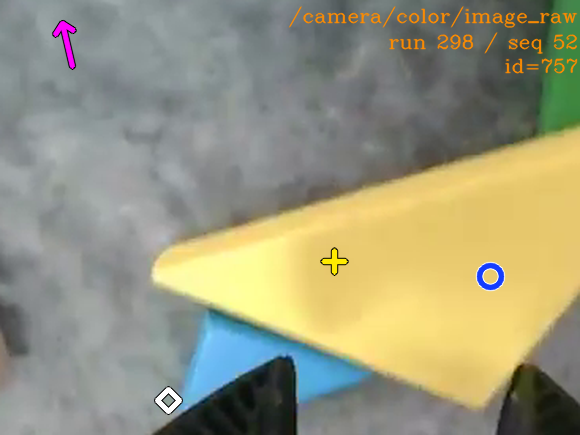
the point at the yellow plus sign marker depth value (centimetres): 12
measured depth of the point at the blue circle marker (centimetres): 12
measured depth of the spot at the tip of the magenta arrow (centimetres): 12
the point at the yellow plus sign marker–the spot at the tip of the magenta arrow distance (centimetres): 6
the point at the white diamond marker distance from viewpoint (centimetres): 16
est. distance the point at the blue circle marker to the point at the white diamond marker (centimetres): 8
